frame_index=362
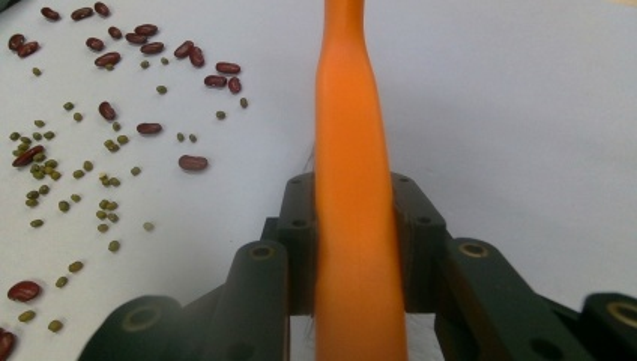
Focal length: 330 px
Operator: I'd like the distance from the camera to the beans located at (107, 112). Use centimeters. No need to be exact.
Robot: 20
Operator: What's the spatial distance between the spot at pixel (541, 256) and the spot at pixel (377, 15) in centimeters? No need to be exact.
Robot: 18
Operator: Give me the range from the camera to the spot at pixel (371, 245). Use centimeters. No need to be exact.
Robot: 8
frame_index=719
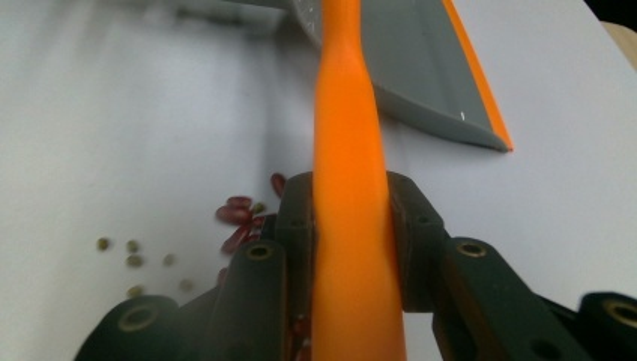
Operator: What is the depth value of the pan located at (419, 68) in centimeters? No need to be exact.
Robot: 23
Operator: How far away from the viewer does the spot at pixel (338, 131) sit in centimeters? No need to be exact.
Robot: 9
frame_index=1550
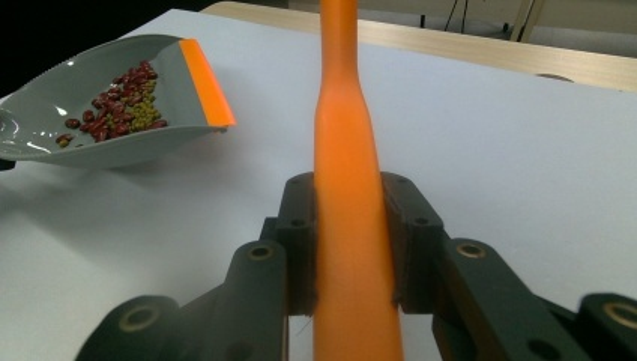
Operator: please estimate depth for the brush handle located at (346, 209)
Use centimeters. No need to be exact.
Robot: 9
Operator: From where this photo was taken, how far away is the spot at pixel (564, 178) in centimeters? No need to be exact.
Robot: 22
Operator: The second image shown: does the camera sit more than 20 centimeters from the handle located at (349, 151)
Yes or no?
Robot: No
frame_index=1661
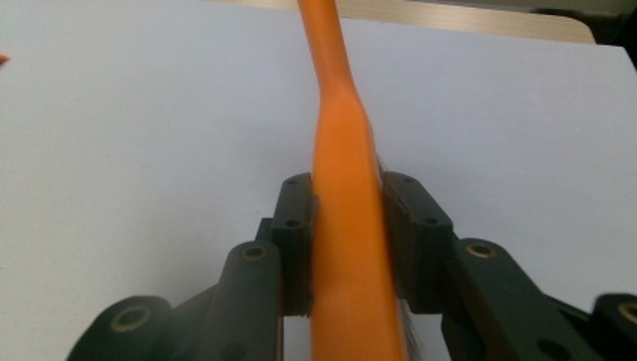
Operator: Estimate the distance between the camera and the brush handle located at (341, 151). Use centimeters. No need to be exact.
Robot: 11
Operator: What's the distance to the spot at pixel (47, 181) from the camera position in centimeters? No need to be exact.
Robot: 20
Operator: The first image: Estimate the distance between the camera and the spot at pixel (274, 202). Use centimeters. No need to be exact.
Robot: 17
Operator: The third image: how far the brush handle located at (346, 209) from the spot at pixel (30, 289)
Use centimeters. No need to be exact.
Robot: 24
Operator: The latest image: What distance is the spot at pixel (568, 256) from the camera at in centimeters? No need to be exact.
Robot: 16
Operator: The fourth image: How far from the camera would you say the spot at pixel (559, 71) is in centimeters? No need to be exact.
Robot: 25
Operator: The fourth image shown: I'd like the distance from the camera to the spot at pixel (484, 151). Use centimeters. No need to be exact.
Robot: 20
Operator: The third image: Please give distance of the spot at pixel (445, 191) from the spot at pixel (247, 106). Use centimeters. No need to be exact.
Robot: 20
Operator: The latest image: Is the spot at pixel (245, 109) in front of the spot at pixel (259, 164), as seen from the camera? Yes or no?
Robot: No
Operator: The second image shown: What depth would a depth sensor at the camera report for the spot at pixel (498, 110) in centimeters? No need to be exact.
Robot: 23
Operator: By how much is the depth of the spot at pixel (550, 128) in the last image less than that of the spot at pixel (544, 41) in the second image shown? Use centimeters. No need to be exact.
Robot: 8
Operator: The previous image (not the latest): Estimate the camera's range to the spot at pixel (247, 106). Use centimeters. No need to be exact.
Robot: 32
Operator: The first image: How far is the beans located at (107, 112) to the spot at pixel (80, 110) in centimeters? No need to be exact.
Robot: 2
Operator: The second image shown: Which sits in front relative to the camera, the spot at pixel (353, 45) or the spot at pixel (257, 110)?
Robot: spot at pixel (353, 45)
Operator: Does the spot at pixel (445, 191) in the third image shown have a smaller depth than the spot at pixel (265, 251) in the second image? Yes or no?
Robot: No
